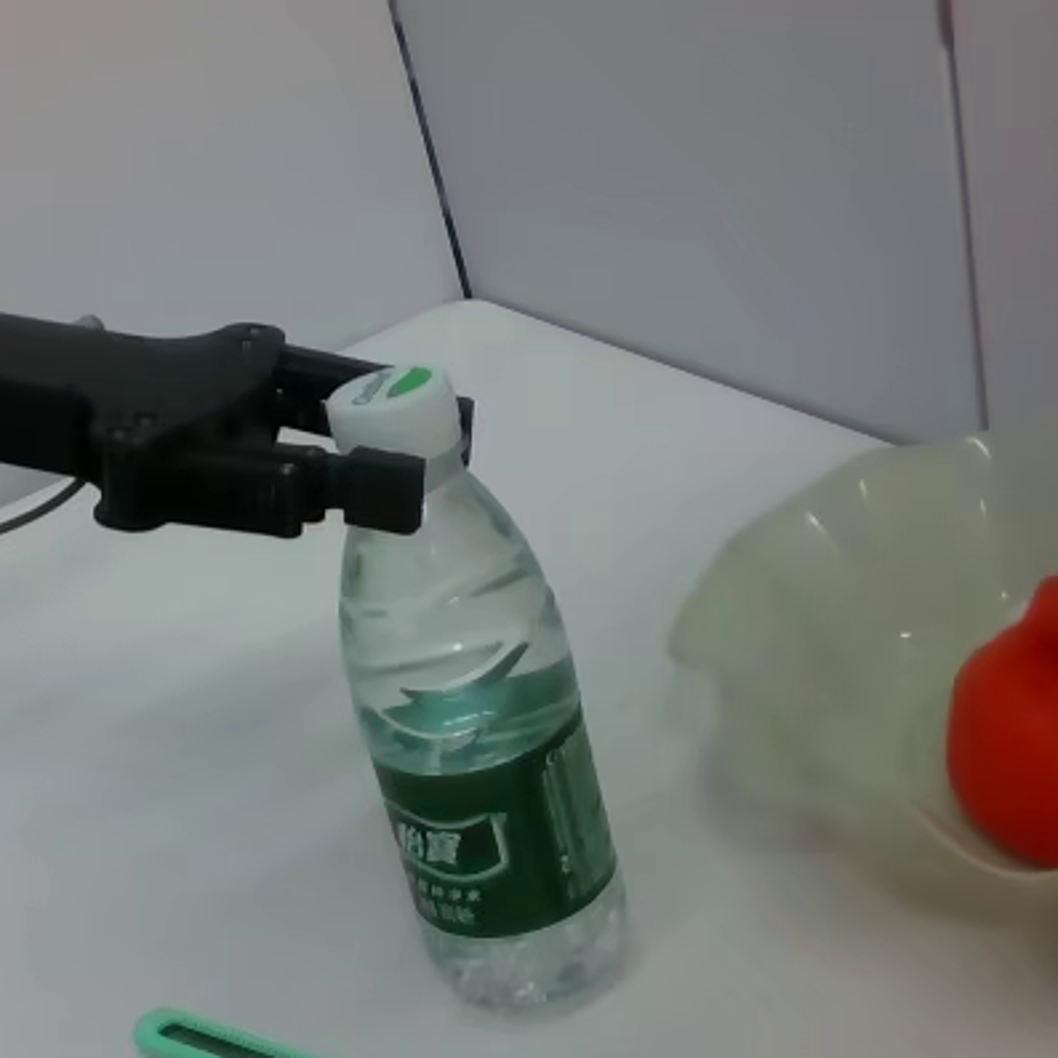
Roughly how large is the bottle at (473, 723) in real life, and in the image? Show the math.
True size ≈ 18.1 cm
Opposite edges: (386, 372), (544, 1003)
Apparent size = sqrt((544 - 386)^2 + (1003 - 372)^2) = 650 px
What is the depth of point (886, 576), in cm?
54.1
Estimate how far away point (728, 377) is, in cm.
75.7
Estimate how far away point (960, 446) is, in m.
0.543
